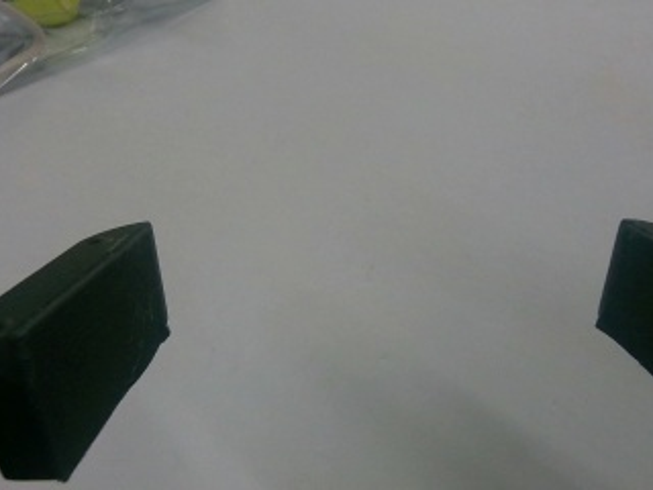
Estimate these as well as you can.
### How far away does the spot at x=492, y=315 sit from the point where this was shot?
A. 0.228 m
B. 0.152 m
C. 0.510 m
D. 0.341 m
B

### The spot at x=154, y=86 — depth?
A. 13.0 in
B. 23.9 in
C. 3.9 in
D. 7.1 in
A

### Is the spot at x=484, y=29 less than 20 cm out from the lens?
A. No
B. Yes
A

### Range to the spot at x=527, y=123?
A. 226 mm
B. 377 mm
A

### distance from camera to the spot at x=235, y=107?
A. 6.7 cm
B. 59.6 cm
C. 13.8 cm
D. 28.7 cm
D

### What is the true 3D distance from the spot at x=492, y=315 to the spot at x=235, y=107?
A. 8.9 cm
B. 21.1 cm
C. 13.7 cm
B

